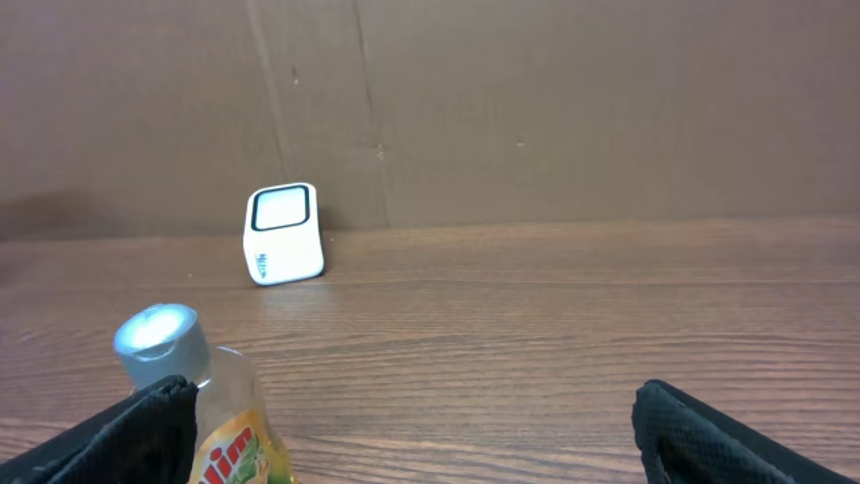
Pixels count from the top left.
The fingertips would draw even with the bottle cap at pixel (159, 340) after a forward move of 7.4 centimeters.
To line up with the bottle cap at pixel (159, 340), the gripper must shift left.
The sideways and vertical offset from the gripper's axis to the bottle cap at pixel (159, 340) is 11.2 centimeters to the left and 4.2 centimeters down.
